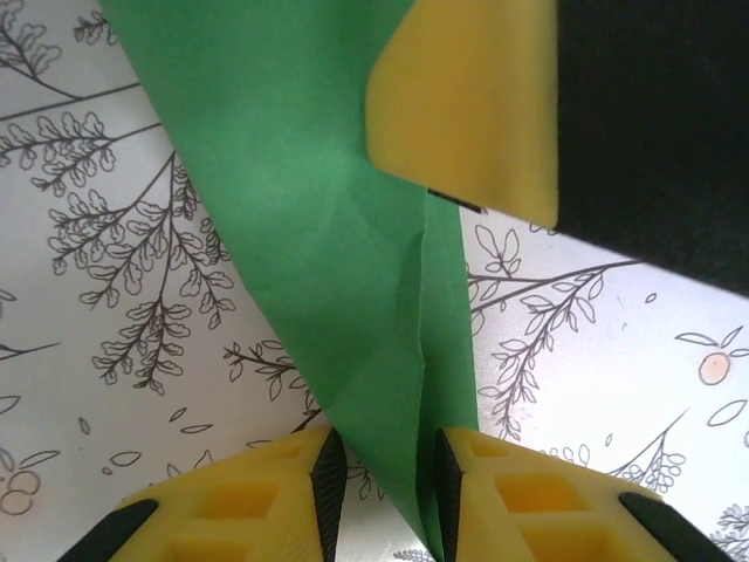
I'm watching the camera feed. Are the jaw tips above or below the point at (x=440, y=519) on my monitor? Above.
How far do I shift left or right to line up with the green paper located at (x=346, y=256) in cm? 0.8 cm to the left.
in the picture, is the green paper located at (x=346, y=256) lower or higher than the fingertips Higher.
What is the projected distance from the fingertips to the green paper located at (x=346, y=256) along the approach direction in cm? ~1.1 cm.
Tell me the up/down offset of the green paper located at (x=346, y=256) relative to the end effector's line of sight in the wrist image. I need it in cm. 3.8 cm up.
